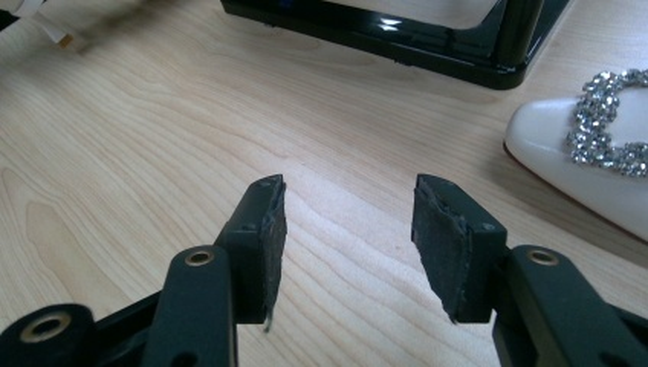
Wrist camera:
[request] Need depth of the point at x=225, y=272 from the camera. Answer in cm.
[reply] 6.4 centimeters.
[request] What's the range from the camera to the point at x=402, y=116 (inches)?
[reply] Looks like 7.9 inches.
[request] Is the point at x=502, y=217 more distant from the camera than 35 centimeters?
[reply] no
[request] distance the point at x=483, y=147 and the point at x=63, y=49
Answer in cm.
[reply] About 42.3 centimeters apart.
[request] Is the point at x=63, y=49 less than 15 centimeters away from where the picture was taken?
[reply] no
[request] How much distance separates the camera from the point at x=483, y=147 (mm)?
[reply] Its depth is about 178 millimeters.
